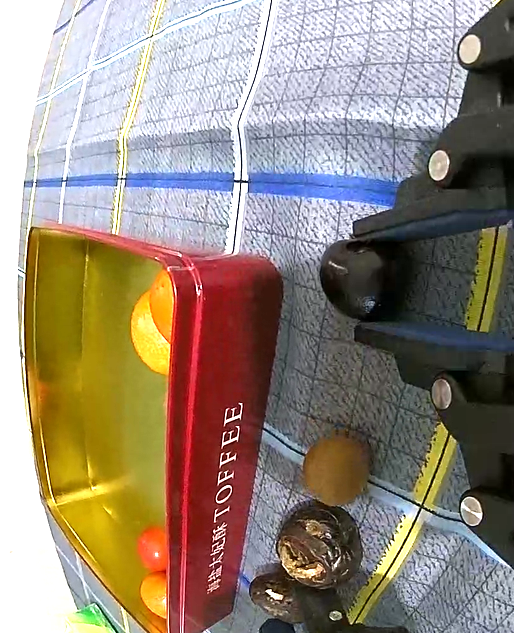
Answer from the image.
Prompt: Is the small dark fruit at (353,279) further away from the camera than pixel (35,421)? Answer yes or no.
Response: No

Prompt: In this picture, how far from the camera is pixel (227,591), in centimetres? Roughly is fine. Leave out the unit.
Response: 19

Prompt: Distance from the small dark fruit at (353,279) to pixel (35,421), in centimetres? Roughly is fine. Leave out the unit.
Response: 26

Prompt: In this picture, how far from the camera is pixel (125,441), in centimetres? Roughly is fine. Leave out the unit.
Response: 25

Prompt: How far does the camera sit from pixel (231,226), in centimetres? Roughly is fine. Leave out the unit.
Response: 17

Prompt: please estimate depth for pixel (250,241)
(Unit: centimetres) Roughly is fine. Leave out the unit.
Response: 16

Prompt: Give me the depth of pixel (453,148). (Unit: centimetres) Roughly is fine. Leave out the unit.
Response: 7

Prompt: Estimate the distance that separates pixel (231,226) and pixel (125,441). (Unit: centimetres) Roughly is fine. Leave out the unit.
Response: 17

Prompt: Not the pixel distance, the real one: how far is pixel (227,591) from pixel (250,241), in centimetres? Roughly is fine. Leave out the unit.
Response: 19

